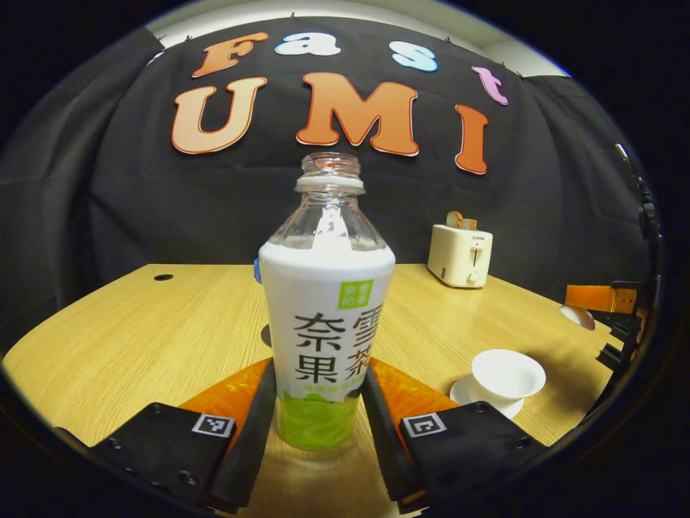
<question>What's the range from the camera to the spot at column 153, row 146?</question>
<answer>17.9 inches</answer>
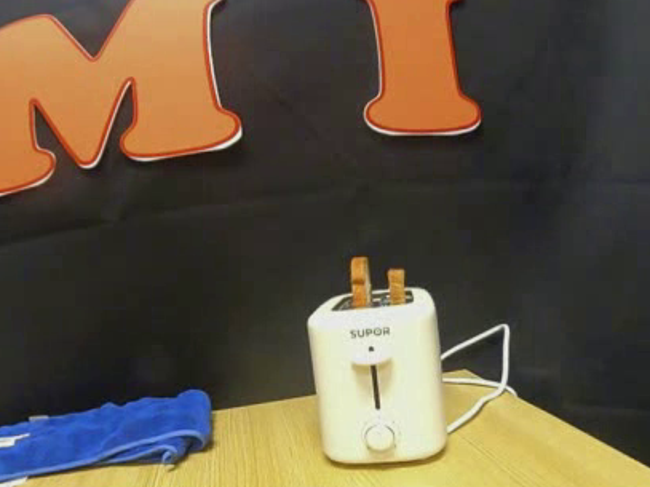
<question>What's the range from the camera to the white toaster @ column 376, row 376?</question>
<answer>17.9 inches</answer>
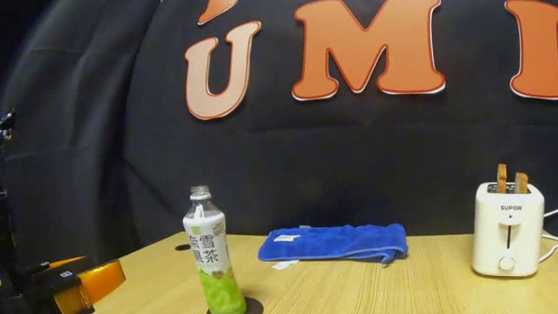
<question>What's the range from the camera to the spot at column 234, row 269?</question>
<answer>23.6 inches</answer>
